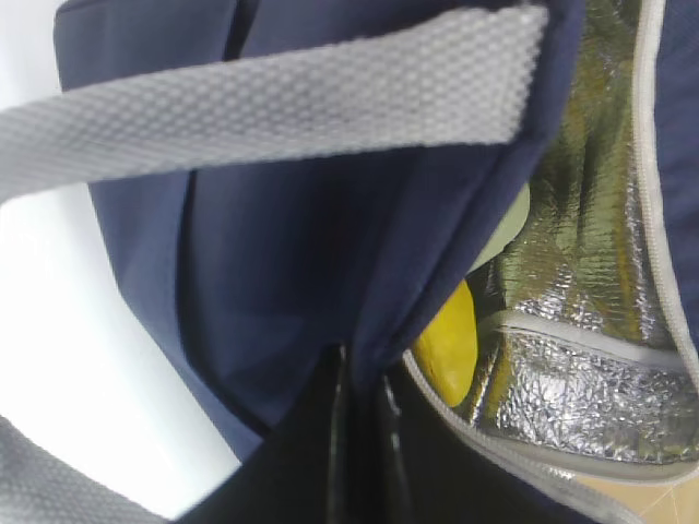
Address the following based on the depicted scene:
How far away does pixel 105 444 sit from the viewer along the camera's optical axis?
0.250 meters

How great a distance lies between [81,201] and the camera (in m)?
0.236

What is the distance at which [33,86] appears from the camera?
0.224 metres

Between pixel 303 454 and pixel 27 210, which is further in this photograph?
pixel 27 210

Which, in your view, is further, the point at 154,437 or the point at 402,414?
the point at 154,437

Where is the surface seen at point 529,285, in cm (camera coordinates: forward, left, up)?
(26.7, -8.9, -2.0)

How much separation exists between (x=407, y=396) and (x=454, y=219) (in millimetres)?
34

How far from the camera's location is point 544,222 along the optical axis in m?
0.266

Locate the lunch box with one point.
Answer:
(507,222)

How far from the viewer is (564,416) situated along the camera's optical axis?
249 mm

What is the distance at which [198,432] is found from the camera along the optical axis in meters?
0.267

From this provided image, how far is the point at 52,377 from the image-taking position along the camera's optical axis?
23.9cm

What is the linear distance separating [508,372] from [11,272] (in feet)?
0.744

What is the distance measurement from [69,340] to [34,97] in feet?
0.343

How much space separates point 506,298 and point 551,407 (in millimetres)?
55

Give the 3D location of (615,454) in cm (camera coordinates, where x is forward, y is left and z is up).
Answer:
(24.1, -11.8, -9.4)

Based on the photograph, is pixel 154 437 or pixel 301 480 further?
pixel 154 437

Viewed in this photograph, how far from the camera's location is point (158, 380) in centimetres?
25.7
